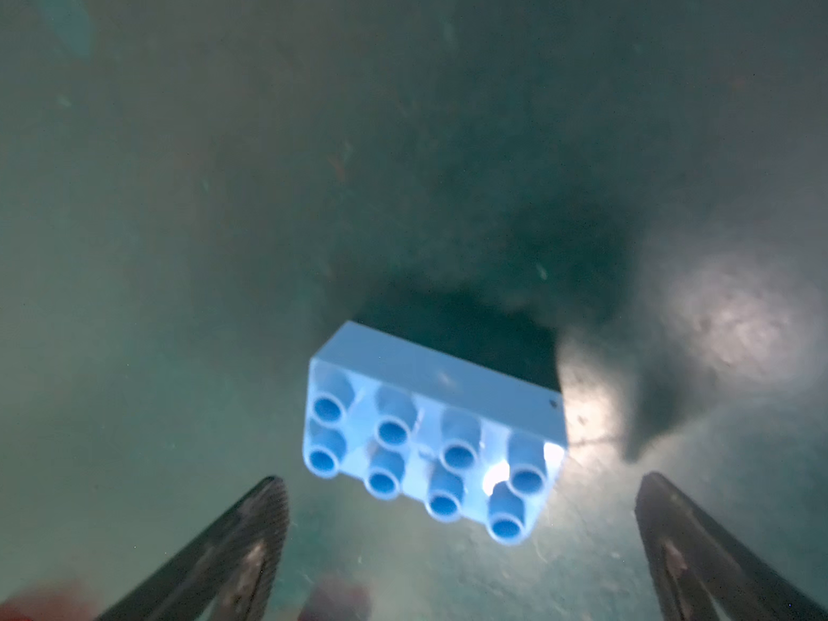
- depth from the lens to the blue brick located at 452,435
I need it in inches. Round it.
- It's 3 in away.
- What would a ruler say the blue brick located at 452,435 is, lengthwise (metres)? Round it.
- It's about 0.06 m long.
